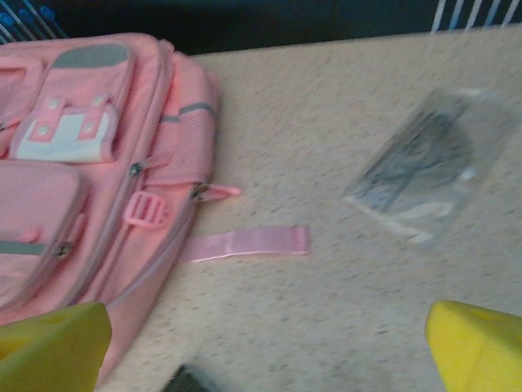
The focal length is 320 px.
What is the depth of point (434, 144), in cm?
30.3
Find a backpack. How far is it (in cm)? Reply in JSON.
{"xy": [90, 163], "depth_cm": 31.2}
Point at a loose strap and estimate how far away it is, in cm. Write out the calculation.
Position in the image: (249, 243)
Opposite edges: (187, 247), (307, 238)
Size in the image = sqrt((307 - 187)**2 + (247 - 238)**2) = 120 px
True size ~ 11.3 cm
Depth = focal length * true size / size in the image = 320 * 11.3 / 120 = 30.1 cm
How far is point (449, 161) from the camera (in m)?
0.292
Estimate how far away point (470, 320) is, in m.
0.075
